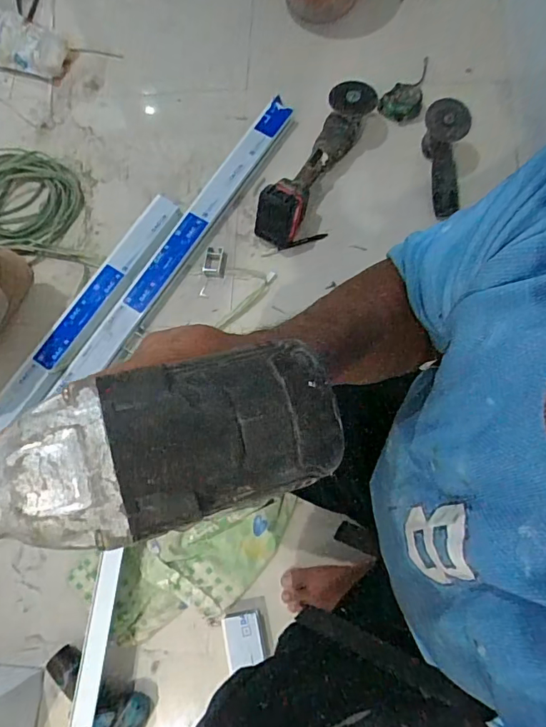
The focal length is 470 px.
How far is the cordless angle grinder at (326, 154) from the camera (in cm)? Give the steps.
Edges: (345, 81), (279, 250)
Real span ≈ 38.8 cm
Apparent span = √((345 − 279)² + (250 − 81)²) = 181 px
Depth = focal length × real span ÷ apparent span = 470 × 38.8 ÷ 181 = 100.8 cm
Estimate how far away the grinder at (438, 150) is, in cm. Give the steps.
Edges: (454, 98), (438, 220)
Real span ≈ 25.8 cm
Apparent span = √((454 − 438)² + (220 − 98)²) = 123 px
Depth = focal length × real span ÷ apparent span = 470 × 25.8 ÷ 123 = 98.6 cm
